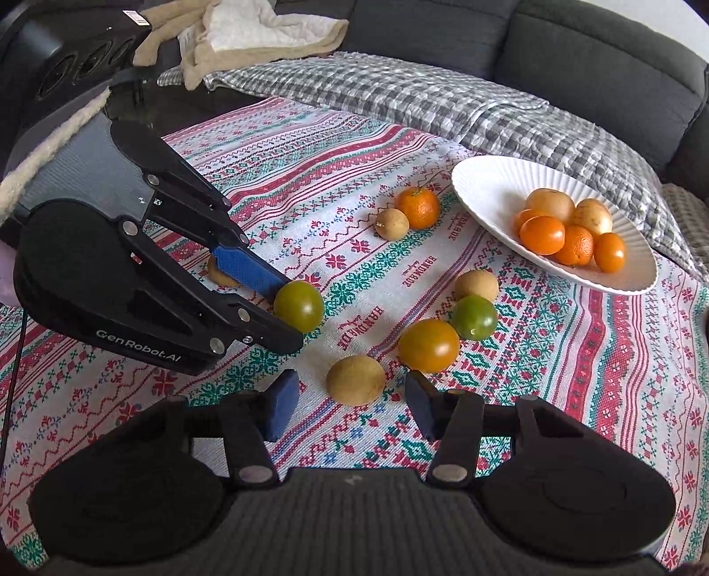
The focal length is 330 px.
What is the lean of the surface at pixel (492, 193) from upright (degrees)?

approximately 66°

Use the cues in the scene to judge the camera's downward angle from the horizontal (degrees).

approximately 46°

